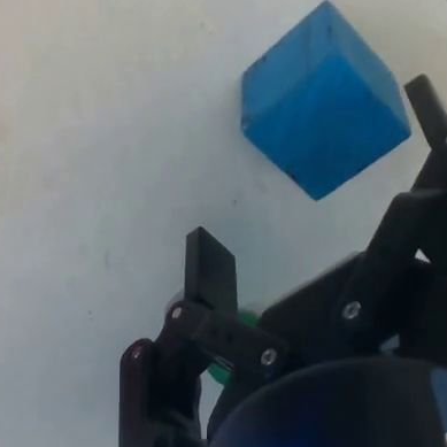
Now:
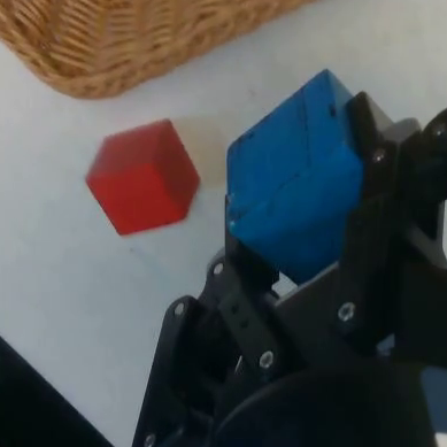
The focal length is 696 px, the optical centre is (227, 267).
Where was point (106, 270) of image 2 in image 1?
out of view
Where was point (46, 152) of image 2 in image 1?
out of view
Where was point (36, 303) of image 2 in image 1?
out of view
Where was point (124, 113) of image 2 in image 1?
out of view
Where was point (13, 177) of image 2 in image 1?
out of view
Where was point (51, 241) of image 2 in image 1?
out of view
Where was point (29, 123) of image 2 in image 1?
out of view
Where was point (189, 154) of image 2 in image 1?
out of view
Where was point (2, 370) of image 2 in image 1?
out of view
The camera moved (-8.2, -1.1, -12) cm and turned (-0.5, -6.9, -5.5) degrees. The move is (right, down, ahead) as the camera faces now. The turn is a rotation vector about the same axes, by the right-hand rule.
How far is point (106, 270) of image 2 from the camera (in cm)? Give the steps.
Match in image 1: out of view, so can't triangulate
Estimated depth ~ 55.4 cm
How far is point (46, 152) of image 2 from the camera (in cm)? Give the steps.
Match in image 1: out of view, so can't triangulate
Estimated depth ~ 48.4 cm
